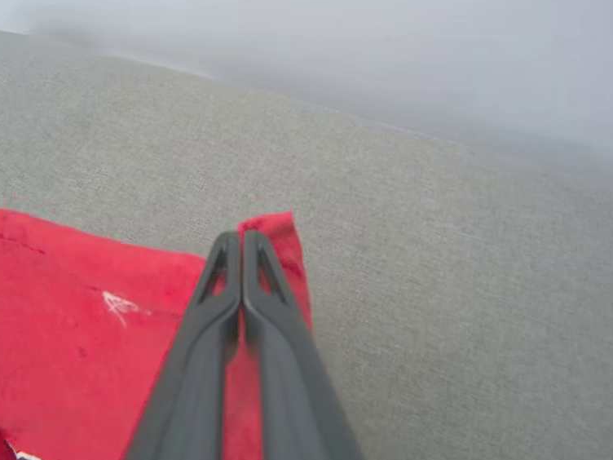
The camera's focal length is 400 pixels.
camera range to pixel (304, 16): 0.53 m
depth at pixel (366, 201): 0.37 m
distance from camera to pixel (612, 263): 0.36 m
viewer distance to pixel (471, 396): 0.29 m
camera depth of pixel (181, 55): 0.66 m
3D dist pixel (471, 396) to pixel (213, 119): 0.34 m
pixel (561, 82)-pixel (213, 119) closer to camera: Pixel (213, 119)
